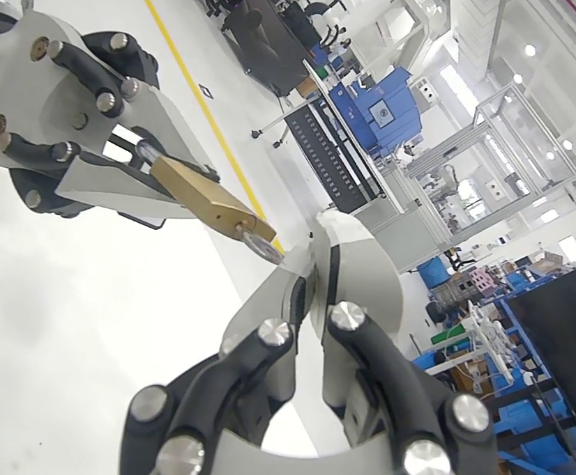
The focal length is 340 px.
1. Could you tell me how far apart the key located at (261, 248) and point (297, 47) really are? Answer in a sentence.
The segment joining the key located at (261, 248) and point (297, 47) has a length of 460 centimeters.
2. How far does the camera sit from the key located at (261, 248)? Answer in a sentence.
The key located at (261, 248) has a depth from the camera of 12 centimeters.
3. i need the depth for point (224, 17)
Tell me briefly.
The photo places point (224, 17) at a depth of 462 centimeters.
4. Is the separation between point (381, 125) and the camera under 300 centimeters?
no
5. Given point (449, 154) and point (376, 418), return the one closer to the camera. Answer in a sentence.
Between point (449, 154) and point (376, 418), the one more in the foreground is point (376, 418).
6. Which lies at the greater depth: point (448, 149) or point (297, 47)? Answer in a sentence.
Of the two, point (448, 149) and point (297, 47), the farther is point (297, 47).
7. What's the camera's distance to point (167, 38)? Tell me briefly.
The photo places point (167, 38) at a depth of 287 centimeters.
